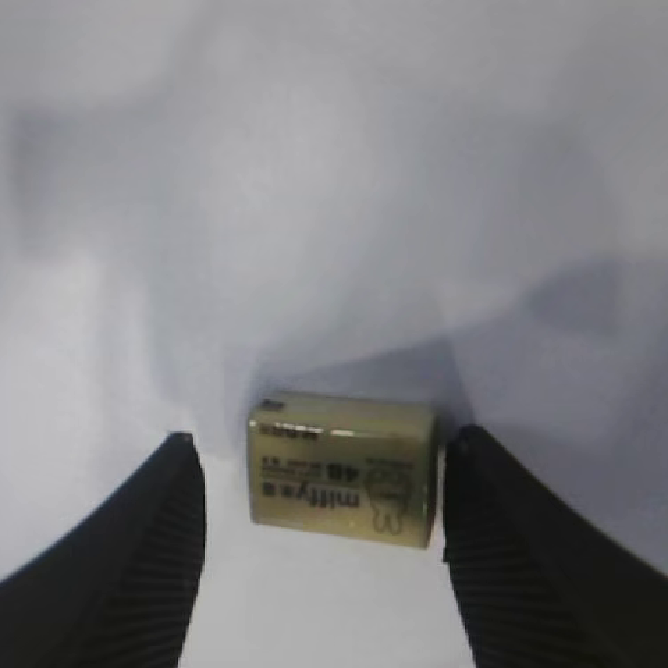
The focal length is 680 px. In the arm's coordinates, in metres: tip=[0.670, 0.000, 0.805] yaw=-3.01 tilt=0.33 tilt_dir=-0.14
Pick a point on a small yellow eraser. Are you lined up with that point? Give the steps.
Small yellow eraser: pixel (343, 473)
Spot straight below the gripper: (321, 450)
Gap right in the picture ≈ 0.006 m
Gap up in the picture ≈ 0.002 m
Picture right, in the arm's axes = (cos(yaw), sin(yaw)) = (cos(-3.01), sin(-3.01)) = (-0.991, -0.131)
Picture up, in the arm's axes = (-sin(yaw), cos(yaw)) = (0.131, -0.991)
Move = gap right × picture right + gap up × picture up = 0.006 × (-0.991, -0.131) + 0.002 × (0.131, -0.991) = (-0.006, -0.003) m
New position = tip + move = (0.670, 0.000) + (-0.006, -0.003) = (0.664, -0.003) m
Length of the move = √((-0.006)² + (-0.003)²) = 0.007 m
Lined up (within 0.02 m)? 0.007 < 0.02, so yes
